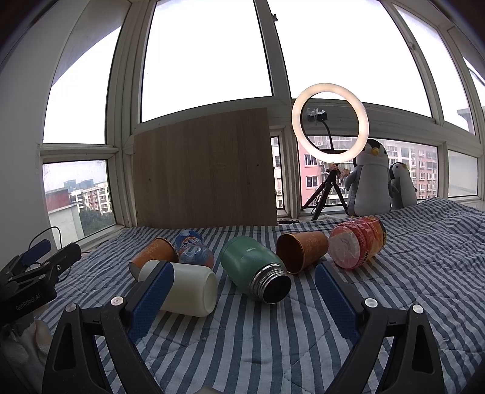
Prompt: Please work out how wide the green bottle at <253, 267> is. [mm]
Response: Best guess: 72 mm.

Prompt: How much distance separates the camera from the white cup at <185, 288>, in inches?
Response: It's about 8.3 in away.

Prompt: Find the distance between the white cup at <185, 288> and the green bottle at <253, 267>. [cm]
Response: Roughly 9.3 cm.

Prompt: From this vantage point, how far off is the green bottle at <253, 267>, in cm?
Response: Around 23.9 cm.

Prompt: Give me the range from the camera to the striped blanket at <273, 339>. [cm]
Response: Somewhere near 17.3 cm.

